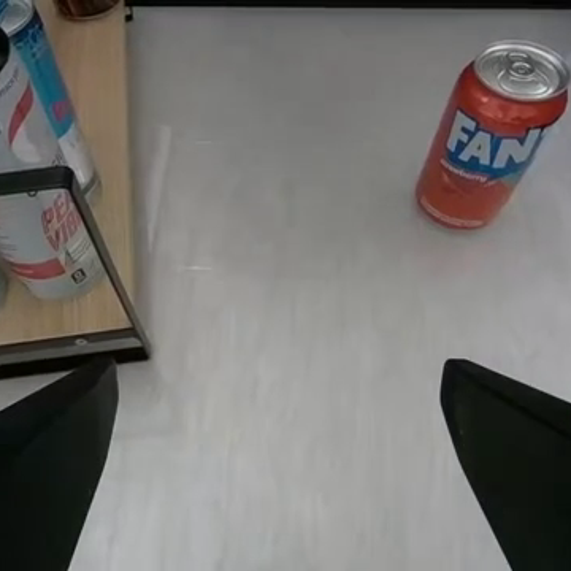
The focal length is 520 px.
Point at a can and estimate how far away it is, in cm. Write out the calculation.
Pixel: (506, 100)
Opposite edges: (446, 111), (534, 155)
Span in the image = √((534 - 446)² + (155 - 111)²) = 98 px
Physical span ≈ 6.0 cm
Distance = focal length × physical span / span in the image = 520 × 6.0 / 98 = 31.8 cm
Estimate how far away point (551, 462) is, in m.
0.074
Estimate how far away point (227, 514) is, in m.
0.299
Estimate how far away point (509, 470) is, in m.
0.083
